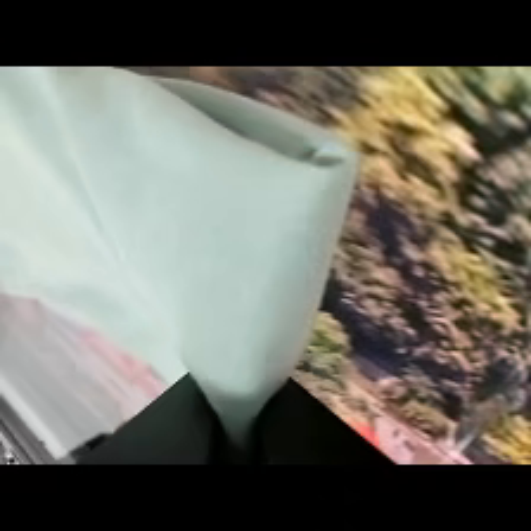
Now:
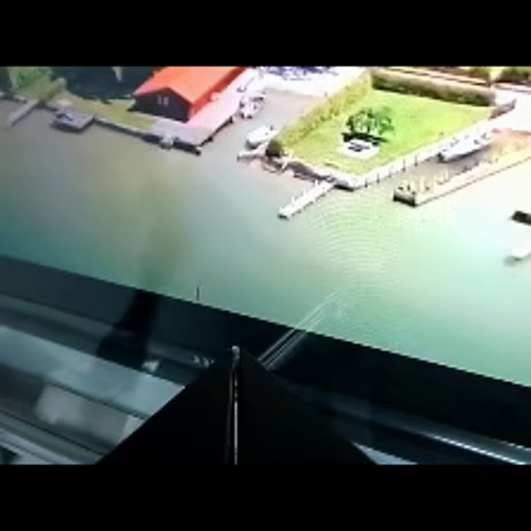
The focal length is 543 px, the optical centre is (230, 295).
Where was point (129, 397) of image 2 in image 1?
out of view
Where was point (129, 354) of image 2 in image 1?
out of view
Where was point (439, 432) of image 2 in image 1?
out of view
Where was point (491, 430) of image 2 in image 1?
out of view
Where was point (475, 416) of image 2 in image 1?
out of view
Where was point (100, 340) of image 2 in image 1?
out of view
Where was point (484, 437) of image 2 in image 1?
out of view
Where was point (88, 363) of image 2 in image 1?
out of view
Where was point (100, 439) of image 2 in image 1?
out of view
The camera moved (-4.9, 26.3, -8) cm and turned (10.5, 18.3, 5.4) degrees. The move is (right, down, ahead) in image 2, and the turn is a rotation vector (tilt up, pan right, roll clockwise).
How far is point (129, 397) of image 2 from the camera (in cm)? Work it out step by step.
Same point in image 1: out of view, so can't triangulate
Estimated depth ≈ 44.1 cm
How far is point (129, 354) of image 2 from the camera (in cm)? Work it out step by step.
Same point in image 1: out of view, so can't triangulate
Estimated depth ≈ 42.8 cm
